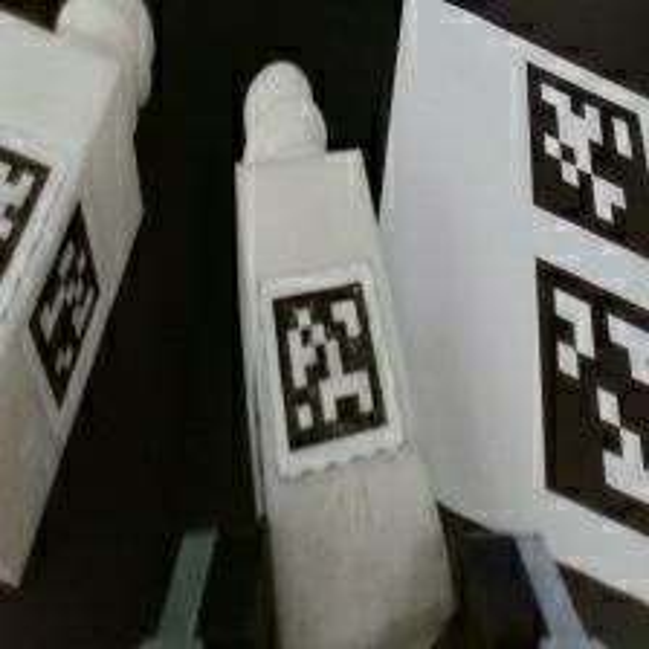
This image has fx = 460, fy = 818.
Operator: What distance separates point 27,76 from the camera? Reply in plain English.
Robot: 0.103 meters.
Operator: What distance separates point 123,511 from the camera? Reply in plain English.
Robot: 0.104 meters.
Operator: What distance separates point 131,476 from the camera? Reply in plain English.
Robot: 0.107 meters.
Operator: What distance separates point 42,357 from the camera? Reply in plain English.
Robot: 0.094 meters.
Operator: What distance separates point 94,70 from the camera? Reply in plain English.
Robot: 0.107 meters.
